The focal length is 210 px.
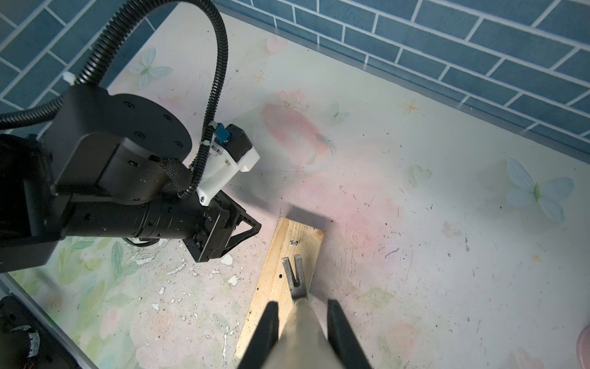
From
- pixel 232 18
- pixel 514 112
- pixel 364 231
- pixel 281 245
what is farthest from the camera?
pixel 232 18

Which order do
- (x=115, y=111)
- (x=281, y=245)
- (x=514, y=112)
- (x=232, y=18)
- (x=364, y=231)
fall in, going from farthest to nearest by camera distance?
(x=232, y=18)
(x=514, y=112)
(x=364, y=231)
(x=281, y=245)
(x=115, y=111)

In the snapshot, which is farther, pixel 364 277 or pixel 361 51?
pixel 361 51

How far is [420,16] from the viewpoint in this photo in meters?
0.352

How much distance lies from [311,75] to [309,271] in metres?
0.388

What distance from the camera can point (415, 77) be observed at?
44.4cm

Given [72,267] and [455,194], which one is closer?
[455,194]

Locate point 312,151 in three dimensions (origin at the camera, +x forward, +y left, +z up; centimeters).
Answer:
(42.0, -2.9, 7.6)

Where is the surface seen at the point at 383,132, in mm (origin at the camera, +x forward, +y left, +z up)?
(417, -171, 111)

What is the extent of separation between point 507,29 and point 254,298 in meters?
0.539

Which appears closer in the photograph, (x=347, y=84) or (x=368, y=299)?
(x=368, y=299)

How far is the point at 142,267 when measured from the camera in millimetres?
390

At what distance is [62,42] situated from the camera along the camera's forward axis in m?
0.457

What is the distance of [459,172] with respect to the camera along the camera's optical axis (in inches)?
15.07

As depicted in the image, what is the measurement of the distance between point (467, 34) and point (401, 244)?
340 mm

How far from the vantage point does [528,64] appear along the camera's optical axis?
12.92 inches

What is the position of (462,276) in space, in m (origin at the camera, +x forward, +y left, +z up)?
(0.339, -0.269, -0.130)

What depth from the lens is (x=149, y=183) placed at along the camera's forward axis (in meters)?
0.154

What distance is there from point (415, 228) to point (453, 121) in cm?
21.9

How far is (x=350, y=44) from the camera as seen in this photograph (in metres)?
0.464

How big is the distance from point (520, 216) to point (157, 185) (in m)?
0.530

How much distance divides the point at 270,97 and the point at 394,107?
0.264m

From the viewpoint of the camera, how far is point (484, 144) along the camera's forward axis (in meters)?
0.392
